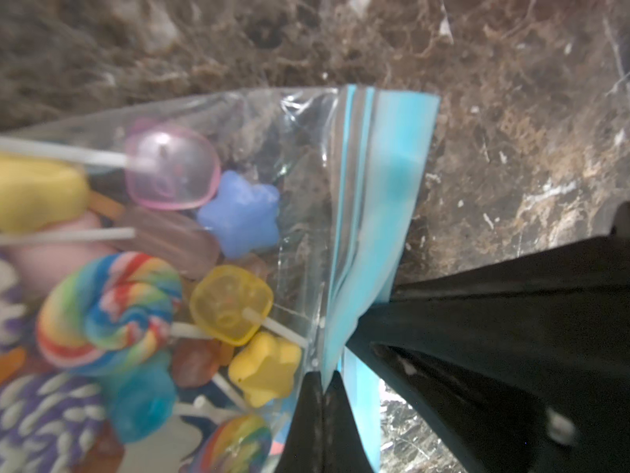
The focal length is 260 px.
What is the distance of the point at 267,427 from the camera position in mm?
89

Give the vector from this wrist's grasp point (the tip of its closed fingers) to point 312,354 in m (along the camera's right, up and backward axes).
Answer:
(-0.003, 0.008, -0.007)

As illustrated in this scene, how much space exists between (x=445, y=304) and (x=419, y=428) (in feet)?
0.341

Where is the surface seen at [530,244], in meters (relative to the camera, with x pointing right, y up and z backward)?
(0.115, -0.004, -0.139)

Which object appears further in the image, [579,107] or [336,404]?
[579,107]

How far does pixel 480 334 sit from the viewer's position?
5.8 cm

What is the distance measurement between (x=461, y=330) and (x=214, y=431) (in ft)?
0.252

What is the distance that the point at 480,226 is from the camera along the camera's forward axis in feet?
0.405

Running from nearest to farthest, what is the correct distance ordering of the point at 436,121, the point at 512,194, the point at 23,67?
the point at 23,67 → the point at 436,121 → the point at 512,194

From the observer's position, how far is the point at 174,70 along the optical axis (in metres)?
0.073

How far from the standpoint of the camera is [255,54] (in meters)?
0.078

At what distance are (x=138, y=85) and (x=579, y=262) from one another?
118mm

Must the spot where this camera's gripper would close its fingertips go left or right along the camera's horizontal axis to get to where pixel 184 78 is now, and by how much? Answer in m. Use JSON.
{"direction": "left", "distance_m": 0.038}

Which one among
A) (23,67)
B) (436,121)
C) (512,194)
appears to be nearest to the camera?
(23,67)

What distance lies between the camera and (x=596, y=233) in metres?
0.158

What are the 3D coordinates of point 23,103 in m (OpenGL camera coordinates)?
(-0.069, 0.030, -0.064)

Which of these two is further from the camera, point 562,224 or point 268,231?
point 562,224

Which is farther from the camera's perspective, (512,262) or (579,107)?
(579,107)

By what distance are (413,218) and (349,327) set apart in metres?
0.049

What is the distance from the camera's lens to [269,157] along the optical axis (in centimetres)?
8.4

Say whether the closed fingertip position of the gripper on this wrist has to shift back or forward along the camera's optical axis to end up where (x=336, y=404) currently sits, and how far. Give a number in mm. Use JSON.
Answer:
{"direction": "back", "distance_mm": 19}

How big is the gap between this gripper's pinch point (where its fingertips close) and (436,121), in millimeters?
104

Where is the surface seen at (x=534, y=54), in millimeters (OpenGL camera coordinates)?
(96, 74, -114)

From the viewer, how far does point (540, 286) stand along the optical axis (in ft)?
0.198

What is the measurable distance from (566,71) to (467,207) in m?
0.078

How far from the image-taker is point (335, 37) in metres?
0.085

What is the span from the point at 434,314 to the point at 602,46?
163 millimetres
